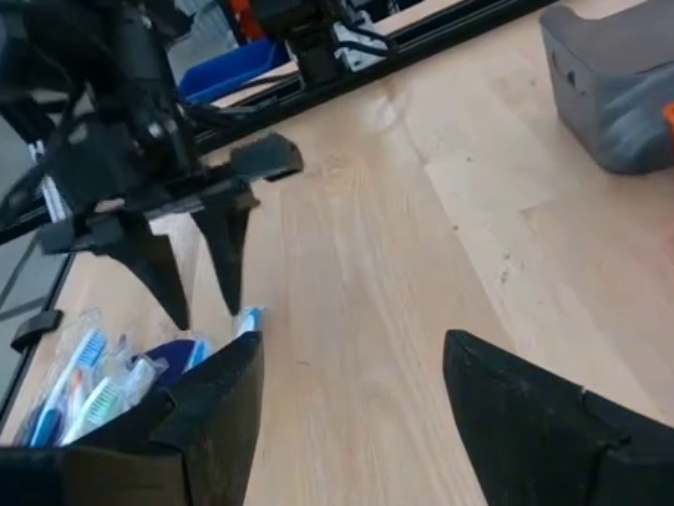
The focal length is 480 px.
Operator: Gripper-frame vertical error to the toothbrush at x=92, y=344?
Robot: The gripper should go 4.8 in down.
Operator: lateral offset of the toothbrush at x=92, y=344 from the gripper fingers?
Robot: Close to 6.7 in to the left.
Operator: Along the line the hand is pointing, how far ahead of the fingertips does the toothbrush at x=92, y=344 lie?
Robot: The toothbrush at x=92, y=344 is 8.4 in ahead.
